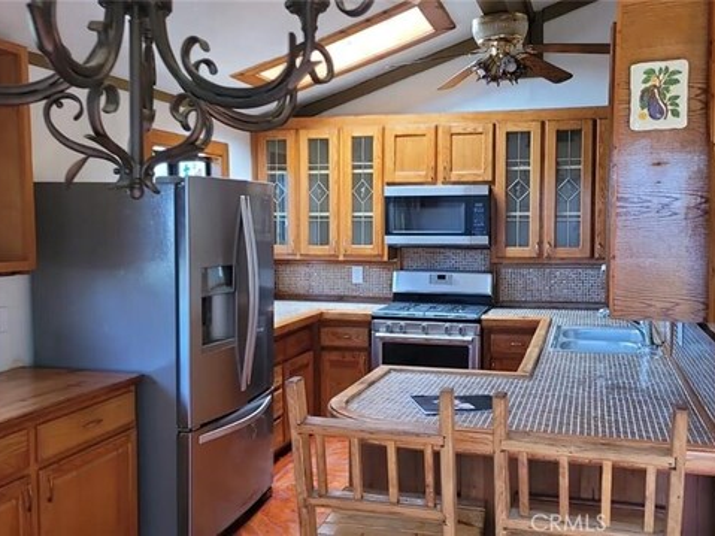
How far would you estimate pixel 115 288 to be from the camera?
9.11ft

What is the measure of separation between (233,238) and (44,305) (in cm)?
86

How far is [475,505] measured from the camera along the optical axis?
6.21ft

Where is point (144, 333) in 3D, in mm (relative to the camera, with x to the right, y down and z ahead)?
(-892, 275, 2750)

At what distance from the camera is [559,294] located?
14.7 feet

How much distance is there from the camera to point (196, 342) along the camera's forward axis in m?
2.72

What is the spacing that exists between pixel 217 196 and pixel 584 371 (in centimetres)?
170

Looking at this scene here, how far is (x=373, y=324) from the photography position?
429 cm

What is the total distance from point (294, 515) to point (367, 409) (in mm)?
1463

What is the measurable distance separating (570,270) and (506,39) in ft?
6.92

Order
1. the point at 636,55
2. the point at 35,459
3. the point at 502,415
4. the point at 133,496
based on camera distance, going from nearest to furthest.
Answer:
the point at 502,415 < the point at 636,55 < the point at 35,459 < the point at 133,496

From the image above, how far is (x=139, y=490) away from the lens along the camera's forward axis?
2.78 m

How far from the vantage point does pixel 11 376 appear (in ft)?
8.73

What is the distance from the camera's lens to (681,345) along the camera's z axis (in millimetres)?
2396

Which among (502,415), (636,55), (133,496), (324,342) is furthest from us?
(324,342)

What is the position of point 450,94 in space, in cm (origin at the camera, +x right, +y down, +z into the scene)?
(67, -125, 463)

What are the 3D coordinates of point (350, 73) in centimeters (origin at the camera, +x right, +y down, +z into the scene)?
(-5, -136, 454)

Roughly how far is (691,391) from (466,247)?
7.66 feet

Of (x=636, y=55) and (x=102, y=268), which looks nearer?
(x=636, y=55)

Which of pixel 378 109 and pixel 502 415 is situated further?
pixel 378 109

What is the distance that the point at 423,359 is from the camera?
13.8ft

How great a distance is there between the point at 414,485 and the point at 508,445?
0.67 meters

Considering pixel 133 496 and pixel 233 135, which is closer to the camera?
pixel 133 496
